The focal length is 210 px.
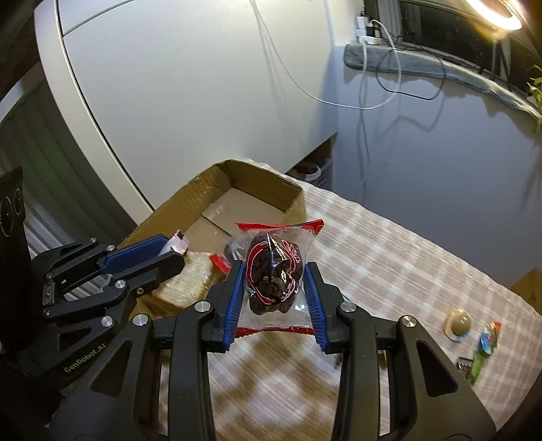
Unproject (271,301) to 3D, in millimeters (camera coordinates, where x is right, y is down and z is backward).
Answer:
(0, 45, -102)

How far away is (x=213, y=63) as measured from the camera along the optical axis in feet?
0.949

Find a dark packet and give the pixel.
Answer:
[466,365]

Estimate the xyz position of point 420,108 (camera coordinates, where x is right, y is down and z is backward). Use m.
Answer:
(0.405, -0.287, -0.408)

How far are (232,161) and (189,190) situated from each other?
8.2cm

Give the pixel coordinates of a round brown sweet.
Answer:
[457, 322]

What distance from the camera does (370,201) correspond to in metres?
0.785

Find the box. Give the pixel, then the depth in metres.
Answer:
[257,176], 0.303 metres

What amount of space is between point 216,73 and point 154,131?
15.0 cm

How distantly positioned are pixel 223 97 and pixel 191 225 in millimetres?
241

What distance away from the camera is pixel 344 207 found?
29.5 cm

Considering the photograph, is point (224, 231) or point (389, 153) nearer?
point (224, 231)

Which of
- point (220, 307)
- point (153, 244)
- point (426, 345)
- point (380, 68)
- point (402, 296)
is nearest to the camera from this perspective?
point (426, 345)

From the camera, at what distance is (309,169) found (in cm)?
73.9

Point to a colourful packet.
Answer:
[486, 343]

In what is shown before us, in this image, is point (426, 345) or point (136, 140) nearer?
point (426, 345)

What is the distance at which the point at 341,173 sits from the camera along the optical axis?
81.6 centimetres

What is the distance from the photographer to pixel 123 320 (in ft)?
0.252

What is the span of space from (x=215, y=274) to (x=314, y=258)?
0.120m

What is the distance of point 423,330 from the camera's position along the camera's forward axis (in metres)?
0.055

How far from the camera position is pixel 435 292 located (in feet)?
0.594
